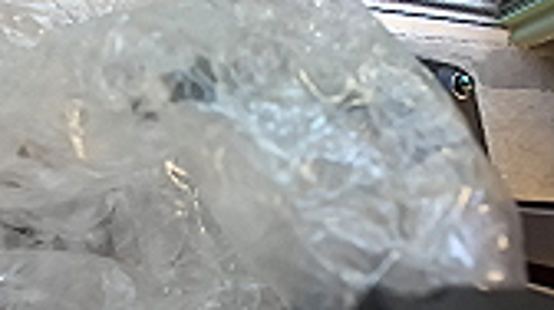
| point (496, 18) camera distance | 109.6cm |
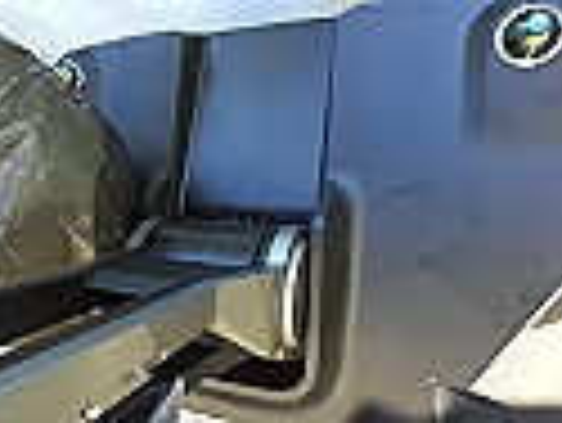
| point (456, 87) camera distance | 39.5cm |
